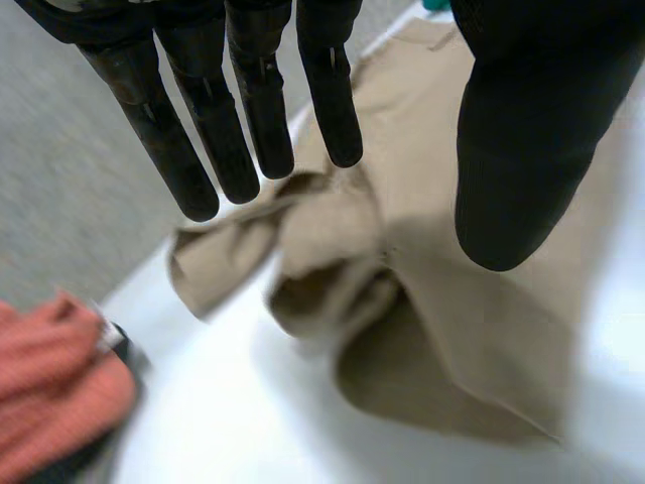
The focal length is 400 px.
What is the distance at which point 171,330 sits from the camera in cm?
50.5

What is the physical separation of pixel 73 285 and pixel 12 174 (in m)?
0.184

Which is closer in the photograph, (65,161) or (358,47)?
(65,161)

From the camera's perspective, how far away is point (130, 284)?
0.639m

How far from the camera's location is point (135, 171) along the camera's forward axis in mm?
653

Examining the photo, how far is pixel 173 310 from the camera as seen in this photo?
0.534 meters

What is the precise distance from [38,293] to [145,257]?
161 mm

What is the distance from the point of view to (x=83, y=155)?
611 millimetres

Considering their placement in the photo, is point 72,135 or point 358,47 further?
point 358,47

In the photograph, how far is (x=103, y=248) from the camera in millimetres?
641

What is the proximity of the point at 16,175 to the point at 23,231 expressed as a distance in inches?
3.21

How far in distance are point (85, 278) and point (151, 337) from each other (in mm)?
209

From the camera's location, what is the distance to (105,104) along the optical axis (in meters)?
0.619

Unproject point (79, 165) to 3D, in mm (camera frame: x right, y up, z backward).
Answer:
(-380, 124, -611)

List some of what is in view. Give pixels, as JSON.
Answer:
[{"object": "rumpled tan cloth", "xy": [453, 332]}]

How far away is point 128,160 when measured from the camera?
64.5 centimetres

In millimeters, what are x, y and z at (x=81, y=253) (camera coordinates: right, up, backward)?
(-386, -13, -626)
